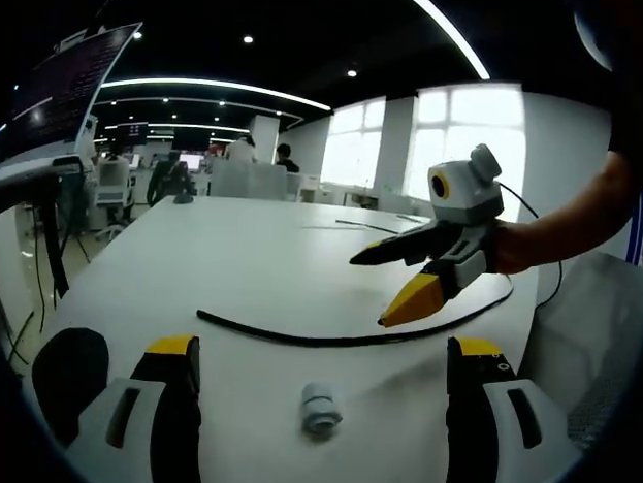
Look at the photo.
Between pixel <359, 336> and the gland at pixel <321, 410>, how far is it, in inches? -> 4.1 in.
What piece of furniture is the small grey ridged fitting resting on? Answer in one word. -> Table
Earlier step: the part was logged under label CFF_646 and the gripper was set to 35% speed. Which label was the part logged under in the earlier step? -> CFF_646
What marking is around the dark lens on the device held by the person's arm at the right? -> A yellow ring
What is the depth separation between pixel <214, 413> and pixel <385, 285>, the farther of the two, in inches? -> 9.1 in.
which is nearer, pixel <359, 336> or pixel <271, 264> -> Pixel <359, 336>.
Of pixel <438, 90> and the gland at pixel <321, 410>, which has the smaller depth? -> The gland at pixel <321, 410>.
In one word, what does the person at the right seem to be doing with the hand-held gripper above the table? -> Reaching
